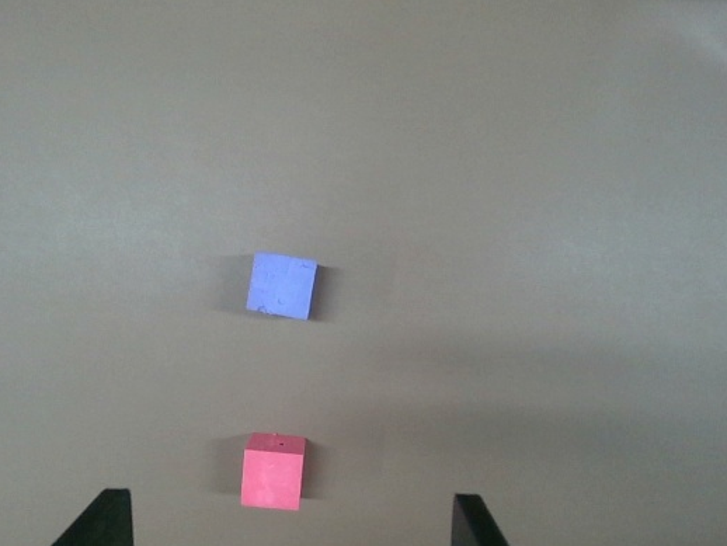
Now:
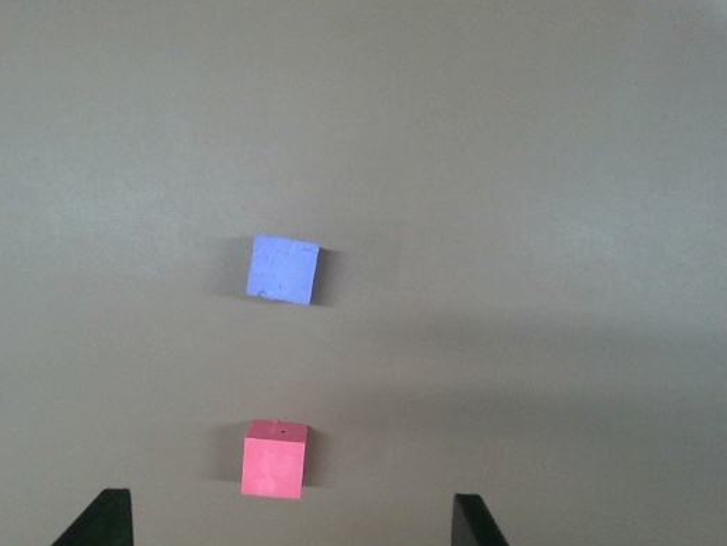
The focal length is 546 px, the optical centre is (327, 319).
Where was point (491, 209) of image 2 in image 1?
[483, 228]
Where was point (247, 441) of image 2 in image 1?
[247, 453]
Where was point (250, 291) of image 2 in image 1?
[250, 306]
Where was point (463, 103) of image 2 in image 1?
[455, 126]
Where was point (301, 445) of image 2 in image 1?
[299, 457]
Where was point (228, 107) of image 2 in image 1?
[229, 130]
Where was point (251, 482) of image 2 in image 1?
[251, 493]
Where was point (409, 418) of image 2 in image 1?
[405, 431]
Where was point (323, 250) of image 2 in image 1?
[321, 267]
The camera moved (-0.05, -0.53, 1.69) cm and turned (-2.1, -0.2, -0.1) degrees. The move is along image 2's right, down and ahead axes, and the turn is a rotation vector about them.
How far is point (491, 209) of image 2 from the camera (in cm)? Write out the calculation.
Match in image 1: (483, 228)
Lens distortion: small
With the camera's turn undone = (483, 228) rotated by (2.1, 0.2, 0.1) degrees = (486, 207)
Parallax in x = 486 - 491 = -5 px, too small to triangulate
Depth ~ 57.1 cm
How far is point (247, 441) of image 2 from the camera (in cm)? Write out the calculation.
Match in image 1: (247, 453)
Lens distortion: small
With the camera's turn undone = (247, 453) rotated by (2.1, 0.2, 0.1) degrees = (249, 432)
Parallax in y = 432 - 441 = -9 px, too small to triangulate
Depth ~ 53.5 cm
